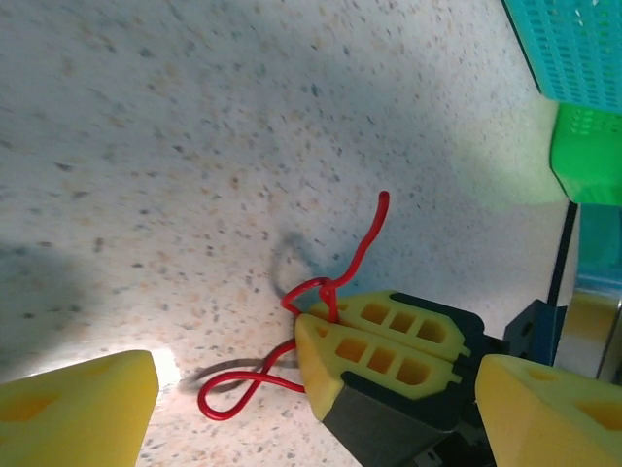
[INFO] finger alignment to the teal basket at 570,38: 177 mm right; 75 mm up
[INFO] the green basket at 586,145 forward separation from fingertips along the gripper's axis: 336 mm
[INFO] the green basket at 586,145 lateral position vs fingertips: 287 mm right
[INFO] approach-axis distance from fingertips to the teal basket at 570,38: 231 mm
